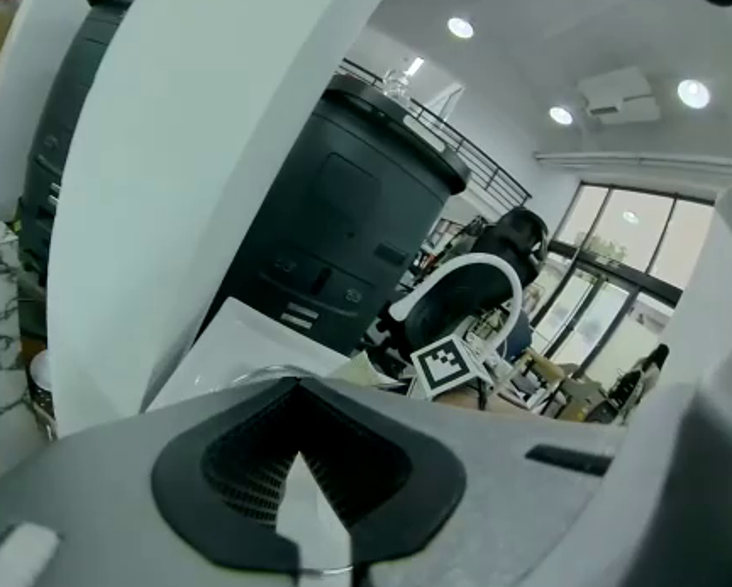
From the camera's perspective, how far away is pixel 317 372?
0.481 metres

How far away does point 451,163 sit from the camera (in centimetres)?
61.9

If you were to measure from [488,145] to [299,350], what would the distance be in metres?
6.199

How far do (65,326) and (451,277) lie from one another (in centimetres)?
120.8

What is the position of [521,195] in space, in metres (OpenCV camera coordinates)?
(3.720, -2.119, 5.575)

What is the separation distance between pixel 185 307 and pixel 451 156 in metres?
0.675

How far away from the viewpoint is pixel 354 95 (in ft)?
1.557

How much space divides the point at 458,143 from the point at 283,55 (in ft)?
19.452

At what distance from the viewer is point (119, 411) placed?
0.308m

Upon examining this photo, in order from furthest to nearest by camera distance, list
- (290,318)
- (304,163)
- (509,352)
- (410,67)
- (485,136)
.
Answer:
(485,136) > (410,67) > (509,352) > (290,318) > (304,163)

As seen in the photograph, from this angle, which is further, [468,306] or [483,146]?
[483,146]

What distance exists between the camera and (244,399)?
0.085 m

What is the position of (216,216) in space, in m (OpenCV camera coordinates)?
(-0.152, -0.078, 0.223)

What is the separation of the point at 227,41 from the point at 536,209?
7.201 meters

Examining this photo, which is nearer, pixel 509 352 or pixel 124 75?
pixel 124 75

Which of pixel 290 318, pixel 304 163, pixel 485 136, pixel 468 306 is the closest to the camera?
pixel 304 163

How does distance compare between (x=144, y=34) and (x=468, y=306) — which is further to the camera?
(x=468, y=306)

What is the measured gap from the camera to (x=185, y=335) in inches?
14.66

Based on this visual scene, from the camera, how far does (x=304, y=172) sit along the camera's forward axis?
56.0 centimetres

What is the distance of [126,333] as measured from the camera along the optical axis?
0.247 metres

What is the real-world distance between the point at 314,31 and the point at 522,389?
79.71 inches

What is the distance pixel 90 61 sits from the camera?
0.100 m

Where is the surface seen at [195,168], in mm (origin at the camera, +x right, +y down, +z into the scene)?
(-158, -117, 187)
